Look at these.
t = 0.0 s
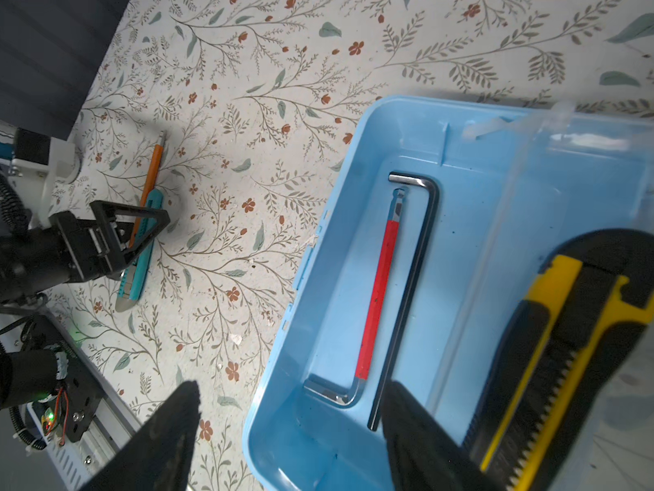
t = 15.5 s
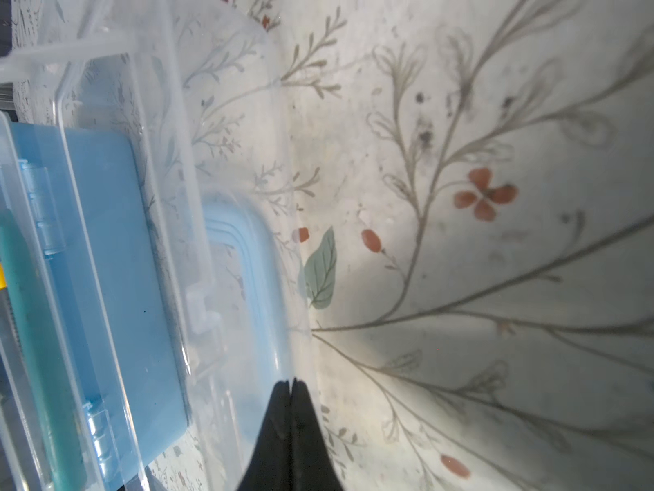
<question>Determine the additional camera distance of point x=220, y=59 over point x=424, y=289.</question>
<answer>3.0 centimeters.</answer>
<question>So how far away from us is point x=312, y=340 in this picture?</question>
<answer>12.1 centimeters.</answer>
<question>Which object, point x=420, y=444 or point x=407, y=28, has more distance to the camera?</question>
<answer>Point x=420, y=444.</answer>
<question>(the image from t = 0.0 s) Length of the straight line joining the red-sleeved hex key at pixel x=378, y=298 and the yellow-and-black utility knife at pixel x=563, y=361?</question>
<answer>11.9 centimeters.</answer>
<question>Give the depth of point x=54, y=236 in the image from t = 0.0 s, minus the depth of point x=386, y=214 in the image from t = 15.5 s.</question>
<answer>14.0 centimeters.</answer>
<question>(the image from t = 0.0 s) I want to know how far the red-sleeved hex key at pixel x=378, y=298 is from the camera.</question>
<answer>24.0 centimeters.</answer>
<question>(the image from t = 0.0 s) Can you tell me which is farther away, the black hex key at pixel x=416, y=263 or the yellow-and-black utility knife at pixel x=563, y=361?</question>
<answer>The black hex key.</answer>
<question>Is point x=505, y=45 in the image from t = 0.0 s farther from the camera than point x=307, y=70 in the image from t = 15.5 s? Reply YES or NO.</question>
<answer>YES.</answer>
